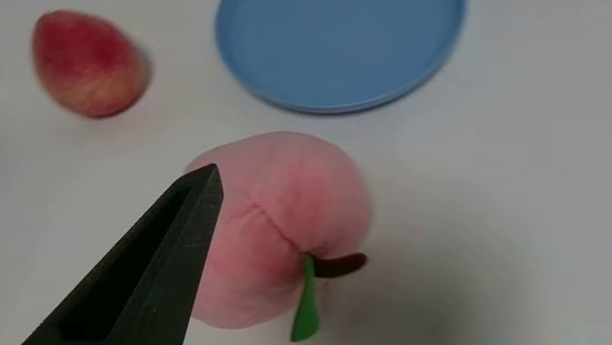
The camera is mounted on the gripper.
### Point to a plate, then give the depth in cm. Format: JSON
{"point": [340, 18], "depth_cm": 44}

